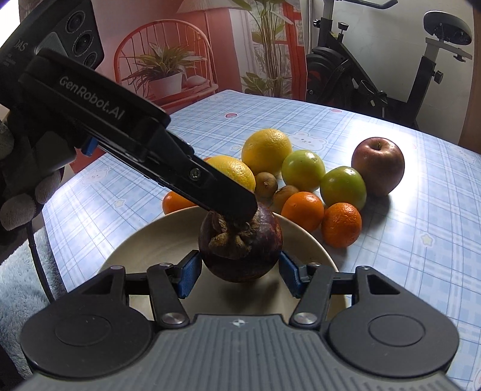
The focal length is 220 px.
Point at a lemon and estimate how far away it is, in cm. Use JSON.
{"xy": [229, 166], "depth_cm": 20.7}
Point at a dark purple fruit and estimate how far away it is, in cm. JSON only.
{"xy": [237, 251], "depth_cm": 11.5}
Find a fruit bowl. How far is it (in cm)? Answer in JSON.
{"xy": [167, 239], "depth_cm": 19.1}
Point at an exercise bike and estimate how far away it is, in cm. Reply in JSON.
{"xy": [338, 82], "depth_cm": 98.0}
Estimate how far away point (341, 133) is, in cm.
33.1
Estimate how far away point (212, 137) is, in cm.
38.0
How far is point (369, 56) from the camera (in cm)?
96.0
